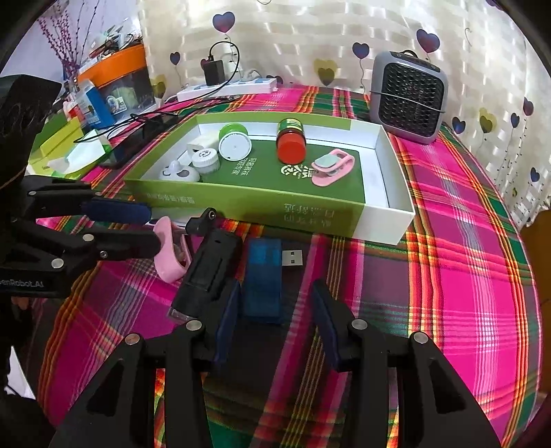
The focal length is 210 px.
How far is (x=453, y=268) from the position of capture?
0.404 feet

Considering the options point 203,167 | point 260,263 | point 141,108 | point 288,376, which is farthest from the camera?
point 141,108

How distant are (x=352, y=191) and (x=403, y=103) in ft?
0.59

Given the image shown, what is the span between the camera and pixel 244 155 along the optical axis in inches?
8.31

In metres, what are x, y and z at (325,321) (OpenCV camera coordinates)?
(0.022, 0.039, 0.084)

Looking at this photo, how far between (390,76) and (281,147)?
19.7cm

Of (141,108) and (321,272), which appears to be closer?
(321,272)

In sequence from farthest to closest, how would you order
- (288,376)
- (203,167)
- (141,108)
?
(141,108) > (203,167) > (288,376)

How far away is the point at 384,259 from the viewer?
0.443 feet

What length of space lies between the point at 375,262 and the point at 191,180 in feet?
0.54

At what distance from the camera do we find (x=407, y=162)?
21.2 centimetres

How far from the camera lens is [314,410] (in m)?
0.08

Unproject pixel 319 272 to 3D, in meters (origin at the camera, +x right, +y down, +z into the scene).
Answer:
(0.029, 0.027, 0.134)

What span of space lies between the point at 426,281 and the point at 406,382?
9.4 cm

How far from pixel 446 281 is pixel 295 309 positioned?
0.12 metres

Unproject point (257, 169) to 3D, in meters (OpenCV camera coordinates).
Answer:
(-0.016, -0.060, 0.203)

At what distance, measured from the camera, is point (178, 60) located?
0.43m

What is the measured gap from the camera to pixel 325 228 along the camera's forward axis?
0.14 meters

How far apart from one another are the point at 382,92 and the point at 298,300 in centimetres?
28.5

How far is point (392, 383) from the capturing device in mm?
83

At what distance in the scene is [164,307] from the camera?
12.1 cm

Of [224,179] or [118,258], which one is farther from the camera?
[224,179]

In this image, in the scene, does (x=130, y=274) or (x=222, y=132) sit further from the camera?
(x=222, y=132)
